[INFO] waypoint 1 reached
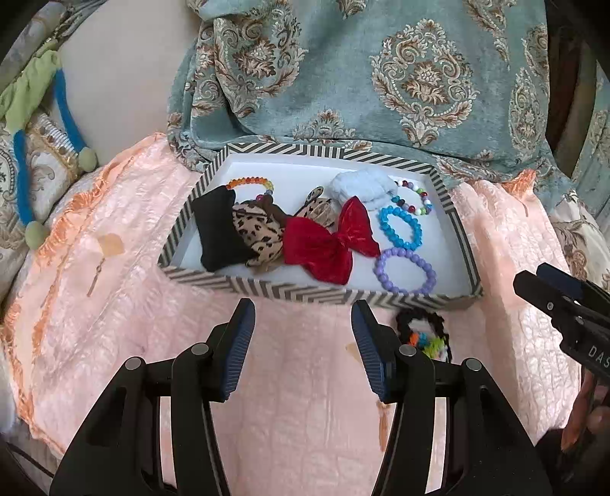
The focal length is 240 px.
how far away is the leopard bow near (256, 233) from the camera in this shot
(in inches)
9 in

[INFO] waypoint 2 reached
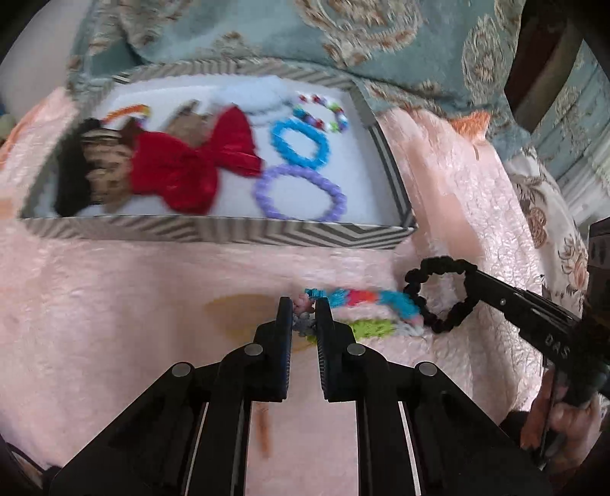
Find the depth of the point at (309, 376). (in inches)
5 in

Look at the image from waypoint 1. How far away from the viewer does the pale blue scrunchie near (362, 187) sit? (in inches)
11 in

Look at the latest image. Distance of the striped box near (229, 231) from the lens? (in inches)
5 in

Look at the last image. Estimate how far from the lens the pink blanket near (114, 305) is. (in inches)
5 in

